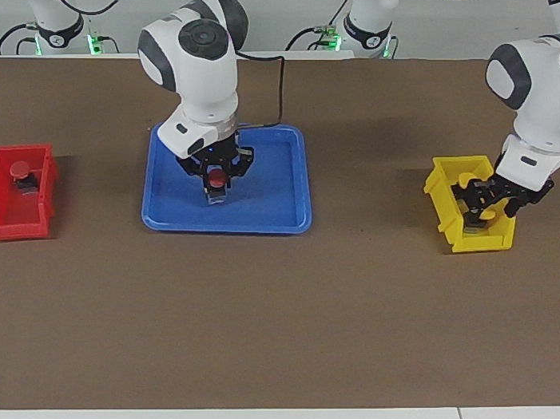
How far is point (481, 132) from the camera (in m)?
1.118
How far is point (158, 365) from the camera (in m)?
0.822
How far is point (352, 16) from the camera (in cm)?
131.4
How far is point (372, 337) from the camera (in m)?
0.857
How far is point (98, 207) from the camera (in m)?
0.994
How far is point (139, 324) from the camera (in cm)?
86.2
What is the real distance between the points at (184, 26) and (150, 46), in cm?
7.3
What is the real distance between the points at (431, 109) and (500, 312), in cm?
47.7
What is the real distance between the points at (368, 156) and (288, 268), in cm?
32.7
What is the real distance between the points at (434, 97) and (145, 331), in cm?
85.4
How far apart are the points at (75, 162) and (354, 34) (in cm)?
79.9
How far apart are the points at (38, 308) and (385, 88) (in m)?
0.910
